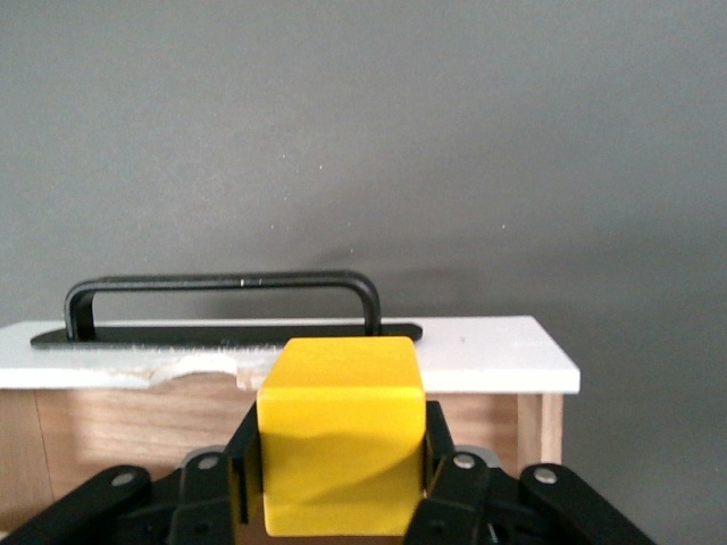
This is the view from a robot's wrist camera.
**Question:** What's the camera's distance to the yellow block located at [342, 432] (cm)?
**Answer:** Depth: 13.0cm.

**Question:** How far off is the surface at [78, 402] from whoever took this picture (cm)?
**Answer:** I'd estimate 26.6cm.

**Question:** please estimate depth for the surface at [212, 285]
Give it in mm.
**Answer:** Close to 213mm.

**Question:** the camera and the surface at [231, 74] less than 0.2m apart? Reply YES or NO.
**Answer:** NO

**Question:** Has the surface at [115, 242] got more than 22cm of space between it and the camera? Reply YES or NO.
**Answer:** YES

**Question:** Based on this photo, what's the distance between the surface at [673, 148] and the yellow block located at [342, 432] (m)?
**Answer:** Close to 0.330m.

